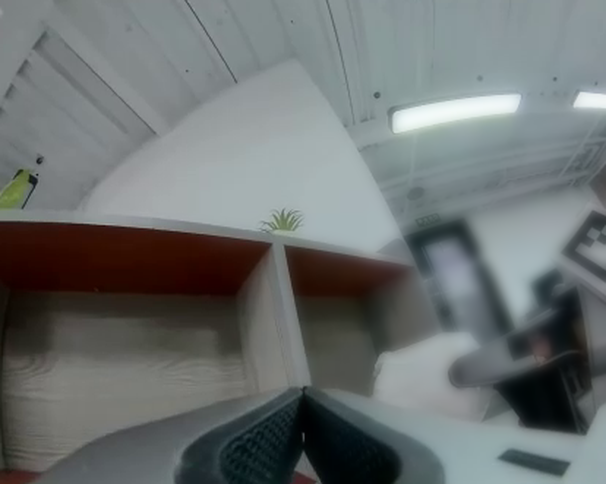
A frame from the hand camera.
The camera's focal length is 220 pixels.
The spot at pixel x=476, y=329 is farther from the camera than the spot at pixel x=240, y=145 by 1512 millimeters.
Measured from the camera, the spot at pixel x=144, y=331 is 207 millimeters away.
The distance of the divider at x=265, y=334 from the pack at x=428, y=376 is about 158 millimeters.
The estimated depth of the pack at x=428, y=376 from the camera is 161 millimeters.
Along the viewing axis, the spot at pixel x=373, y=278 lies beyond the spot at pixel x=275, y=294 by 162 millimeters.
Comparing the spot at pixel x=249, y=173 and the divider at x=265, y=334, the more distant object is the spot at pixel x=249, y=173.
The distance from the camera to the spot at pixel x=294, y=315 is 175 millimeters.
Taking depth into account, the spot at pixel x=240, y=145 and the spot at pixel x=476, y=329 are 3454 millimeters apart.
